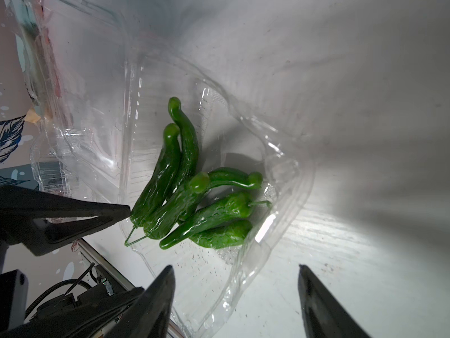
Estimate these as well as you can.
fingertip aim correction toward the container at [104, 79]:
19.0 centimetres left and 7.2 centimetres up
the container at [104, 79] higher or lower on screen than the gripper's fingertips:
higher
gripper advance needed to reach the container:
22.9 centimetres
